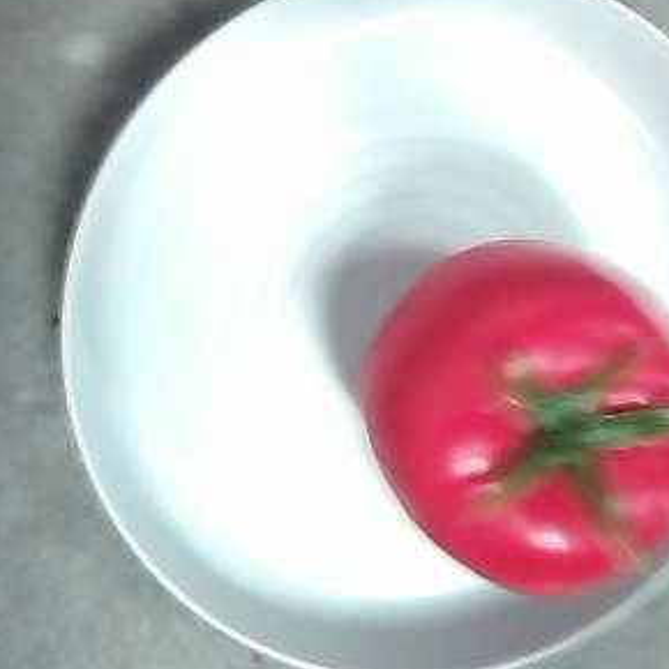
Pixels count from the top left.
Would a ruler show the tomato near (x=534, y=395) as wider than 20 centimetres? -> No
What's the depth to the plate near (x=407, y=111)? No need to be exact. Answer in a sentence. -> From the lens, the plate near (x=407, y=111) is about 27 centimetres away.
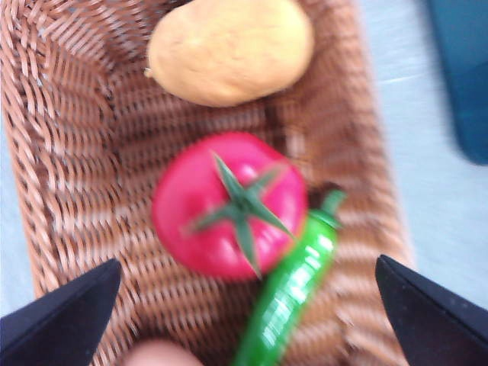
What's the depth to the yellow fruit near (x=219, y=52)? No need to be exact. Answer in a sentence. -> From the lens, the yellow fruit near (x=219, y=52) is about 18 centimetres away.
